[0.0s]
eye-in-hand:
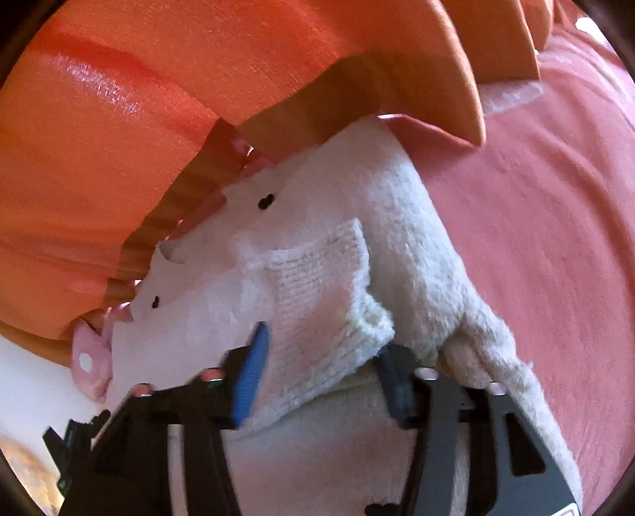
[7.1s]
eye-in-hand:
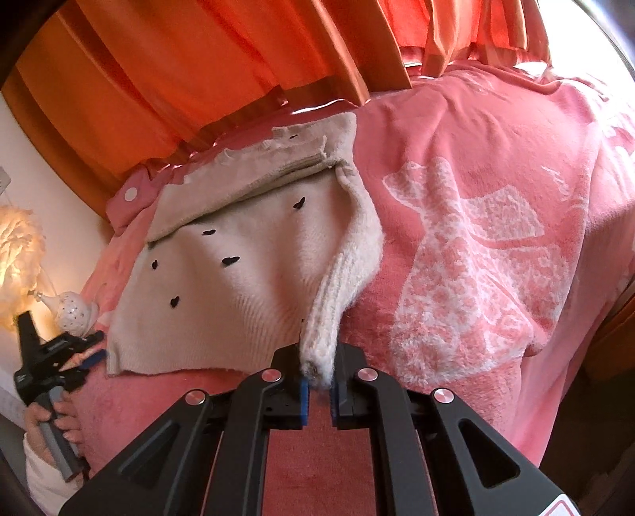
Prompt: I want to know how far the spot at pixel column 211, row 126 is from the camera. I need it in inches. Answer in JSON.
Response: {"estimate_in": 23.3}

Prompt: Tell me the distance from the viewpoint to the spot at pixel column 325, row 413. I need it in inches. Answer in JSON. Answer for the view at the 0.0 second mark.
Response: {"estimate_in": 4.3}

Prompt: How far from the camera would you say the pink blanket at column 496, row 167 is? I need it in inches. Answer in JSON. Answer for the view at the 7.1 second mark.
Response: {"estimate_in": 10.2}

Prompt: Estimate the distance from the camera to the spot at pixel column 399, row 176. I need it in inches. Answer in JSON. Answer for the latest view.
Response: {"estimate_in": 11.4}

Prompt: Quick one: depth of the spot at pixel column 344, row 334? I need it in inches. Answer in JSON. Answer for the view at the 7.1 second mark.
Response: {"estimate_in": 5.9}

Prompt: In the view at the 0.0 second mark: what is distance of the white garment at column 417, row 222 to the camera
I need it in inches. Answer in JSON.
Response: {"estimate_in": 4.6}

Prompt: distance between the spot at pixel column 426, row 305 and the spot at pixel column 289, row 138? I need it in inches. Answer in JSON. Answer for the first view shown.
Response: {"estimate_in": 7.8}

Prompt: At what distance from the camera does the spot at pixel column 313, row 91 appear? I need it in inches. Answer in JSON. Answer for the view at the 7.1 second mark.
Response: {"estimate_in": 19.5}

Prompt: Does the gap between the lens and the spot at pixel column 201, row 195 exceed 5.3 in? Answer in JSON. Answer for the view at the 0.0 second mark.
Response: {"estimate": true}

